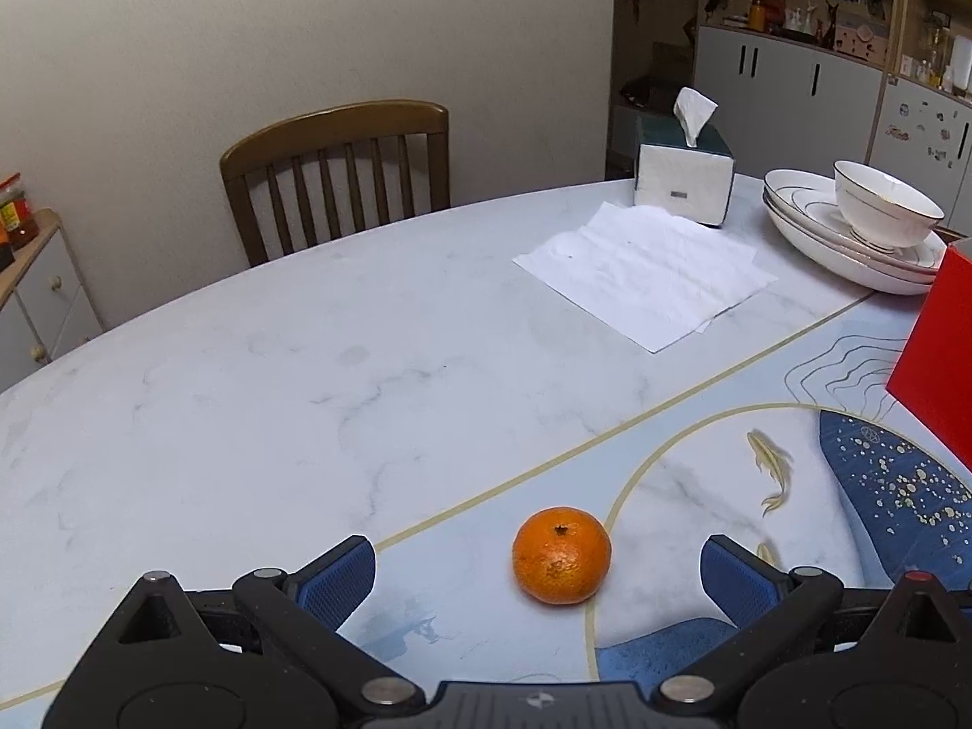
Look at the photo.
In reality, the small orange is 0.04m wide.
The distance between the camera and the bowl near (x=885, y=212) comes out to 0.32m.
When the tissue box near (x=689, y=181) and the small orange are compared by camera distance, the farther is the tissue box.
